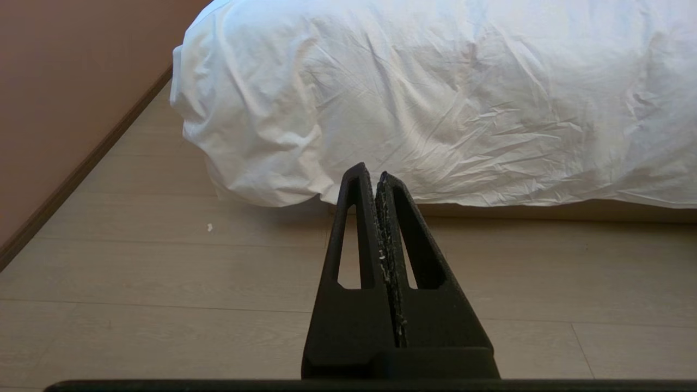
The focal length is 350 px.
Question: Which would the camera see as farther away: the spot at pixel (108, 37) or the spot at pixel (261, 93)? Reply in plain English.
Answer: the spot at pixel (108, 37)

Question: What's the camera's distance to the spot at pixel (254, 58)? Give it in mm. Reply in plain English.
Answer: 713 millimetres or so.

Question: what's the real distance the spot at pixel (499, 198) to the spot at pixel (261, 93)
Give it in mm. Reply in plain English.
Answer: It's about 573 millimetres.

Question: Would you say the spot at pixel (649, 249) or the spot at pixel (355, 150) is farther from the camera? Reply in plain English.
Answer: The farther one is the spot at pixel (649, 249).

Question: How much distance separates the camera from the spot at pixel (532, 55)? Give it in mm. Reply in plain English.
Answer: That's 653 millimetres.

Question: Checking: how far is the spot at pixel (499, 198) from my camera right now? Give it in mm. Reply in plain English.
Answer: Looks like 813 millimetres.

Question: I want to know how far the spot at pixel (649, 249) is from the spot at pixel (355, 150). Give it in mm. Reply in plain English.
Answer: About 891 millimetres.

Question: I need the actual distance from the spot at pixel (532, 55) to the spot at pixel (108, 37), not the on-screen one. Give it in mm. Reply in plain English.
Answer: My estimate is 1472 millimetres.

